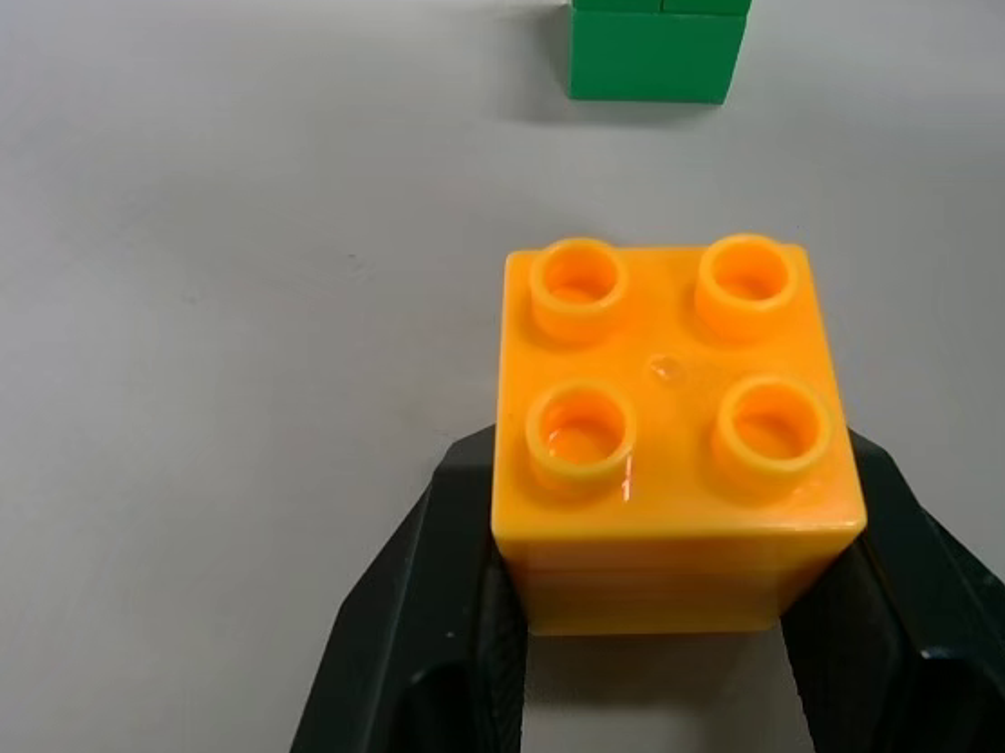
Q: Should the operator aim the camera further left or right to push the orange cube near (676, 484) out of the frame sooner?
A: Left
Q: By the rule that equal-sized things look smaller with distance, which of two equal-sized objects at these positions would seem smallest, the orange cube near (676, 484) or the green cube near (628, 56)?
A: The green cube
